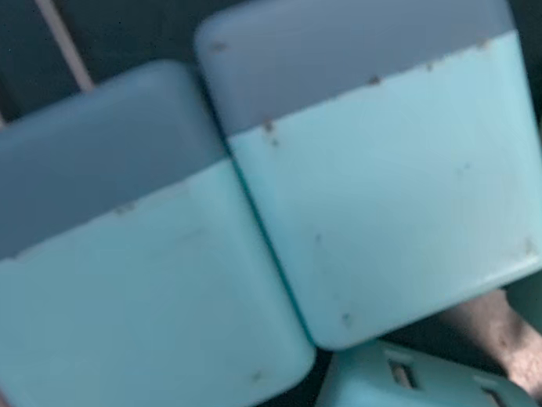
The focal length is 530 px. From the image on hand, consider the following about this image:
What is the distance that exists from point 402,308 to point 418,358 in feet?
0.079

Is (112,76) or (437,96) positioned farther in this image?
(112,76)

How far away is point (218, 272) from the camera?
0.233 ft

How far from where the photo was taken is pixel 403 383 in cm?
8.0

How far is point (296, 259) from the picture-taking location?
6.9 cm

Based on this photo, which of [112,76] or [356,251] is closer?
[356,251]

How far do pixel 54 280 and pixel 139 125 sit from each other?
0.021 metres

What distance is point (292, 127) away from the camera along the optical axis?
6.6 cm

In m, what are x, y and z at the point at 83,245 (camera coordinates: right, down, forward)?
(-0.022, 0.005, 0.073)

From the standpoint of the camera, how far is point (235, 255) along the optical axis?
0.070m

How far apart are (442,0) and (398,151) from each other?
1.8 centimetres

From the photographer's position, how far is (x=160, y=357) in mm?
74

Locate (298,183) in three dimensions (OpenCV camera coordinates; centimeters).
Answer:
(0.4, -0.2, 6.7)

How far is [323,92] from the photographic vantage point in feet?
0.212

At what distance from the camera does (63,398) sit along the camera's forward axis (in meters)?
0.077

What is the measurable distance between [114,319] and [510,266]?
5.2 cm

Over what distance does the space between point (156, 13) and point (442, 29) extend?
4.8 centimetres

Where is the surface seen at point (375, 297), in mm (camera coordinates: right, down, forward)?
(14, 12, 69)

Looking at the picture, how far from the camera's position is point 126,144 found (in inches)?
2.78
